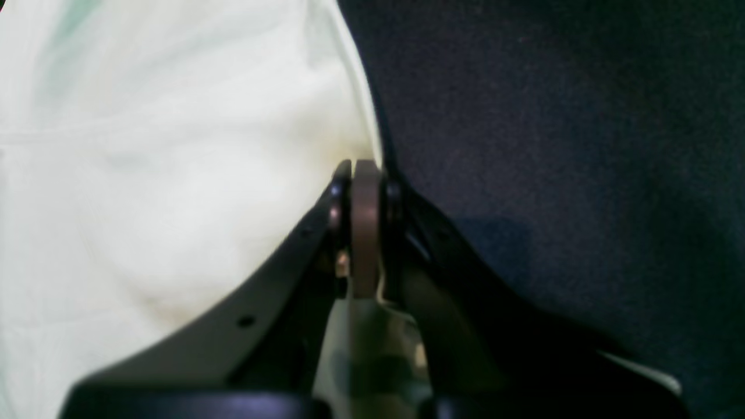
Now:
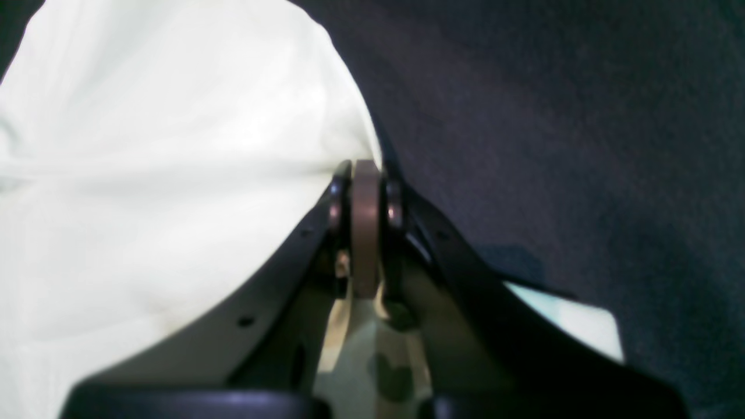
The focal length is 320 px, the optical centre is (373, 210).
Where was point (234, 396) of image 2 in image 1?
on the gripper
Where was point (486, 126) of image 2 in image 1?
[530, 103]
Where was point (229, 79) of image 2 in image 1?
[233, 34]
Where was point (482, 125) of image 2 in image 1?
[525, 102]
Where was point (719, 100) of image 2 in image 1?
out of view
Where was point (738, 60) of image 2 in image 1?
out of view
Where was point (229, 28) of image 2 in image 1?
out of view
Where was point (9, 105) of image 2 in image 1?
out of view
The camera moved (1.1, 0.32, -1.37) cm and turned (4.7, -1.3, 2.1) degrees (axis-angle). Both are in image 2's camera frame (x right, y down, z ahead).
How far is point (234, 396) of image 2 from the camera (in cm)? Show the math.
Same point in image 1: it moves with the camera, so can't triangulate
Depth ≈ 3.8 cm
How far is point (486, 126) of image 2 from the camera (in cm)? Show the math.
Same point in image 1: (530, 103)
Lens distortion: small
Corrected for the turn = (530, 103) rotated by (-4.7, 1.3, -2.1) degrees = (532, 125)
Disparity in x = 532 − 486 = 46 px
Pixels from centre = 532 − 373 = 159 px
Depth = (focal length × move right − pixels from centre × move ahead) / disparity = (320 × 1.1 − 159 × (-1.37)) / 46 = (352 − (-217.83)) / 46 = 569.83 / 46 = 12.4 cm
